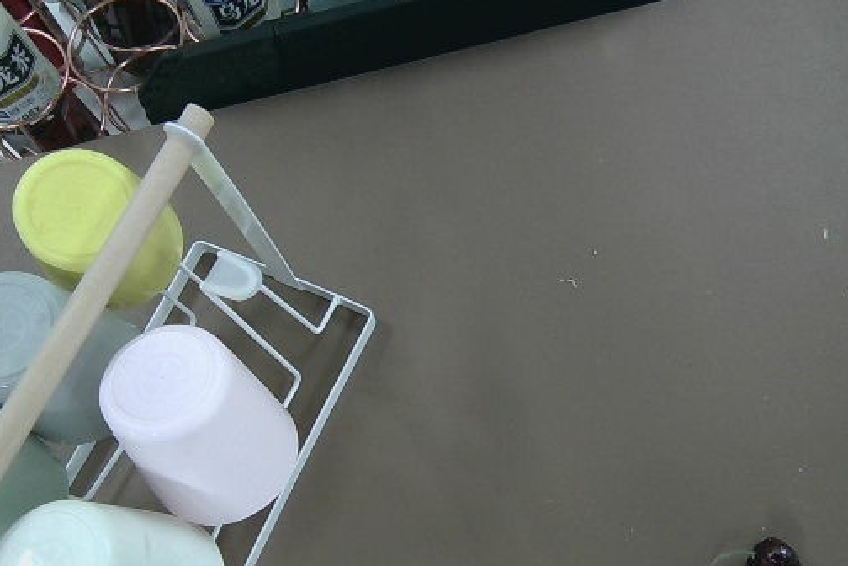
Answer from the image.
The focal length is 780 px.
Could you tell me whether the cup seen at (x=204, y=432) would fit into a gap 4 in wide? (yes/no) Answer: yes
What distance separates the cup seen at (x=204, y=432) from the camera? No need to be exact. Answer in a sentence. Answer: Along the camera's viewing axis, the cup seen at (x=204, y=432) is 32 cm out.
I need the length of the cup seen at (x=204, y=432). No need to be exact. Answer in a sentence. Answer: The actual length of the cup seen at (x=204, y=432) is close to 10 cm.
